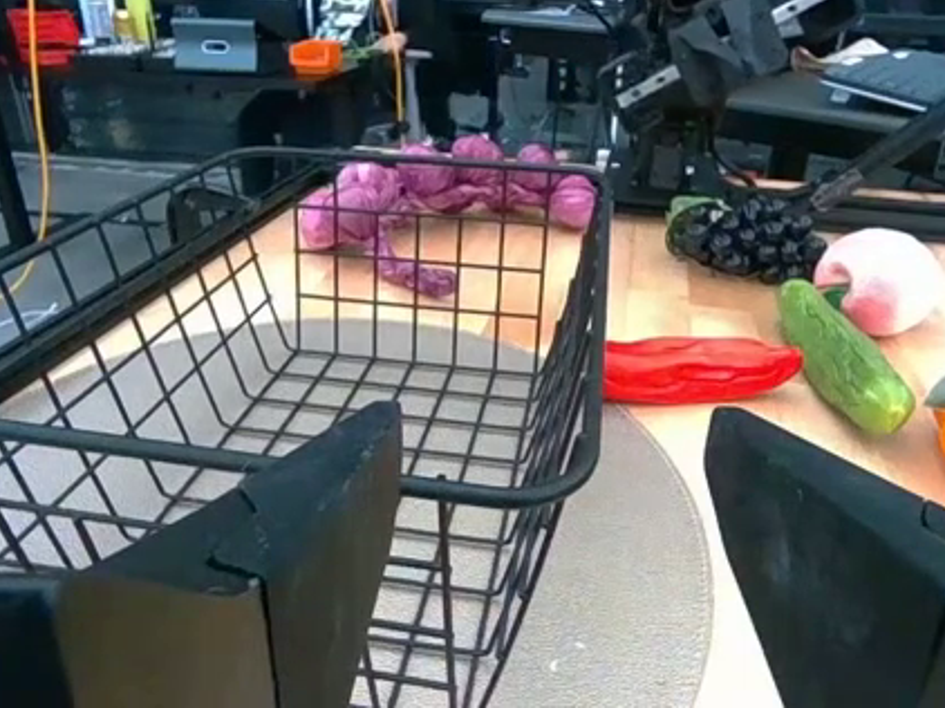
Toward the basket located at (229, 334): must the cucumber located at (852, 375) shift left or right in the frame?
left

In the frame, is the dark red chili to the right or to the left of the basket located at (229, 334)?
right

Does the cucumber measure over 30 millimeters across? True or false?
true

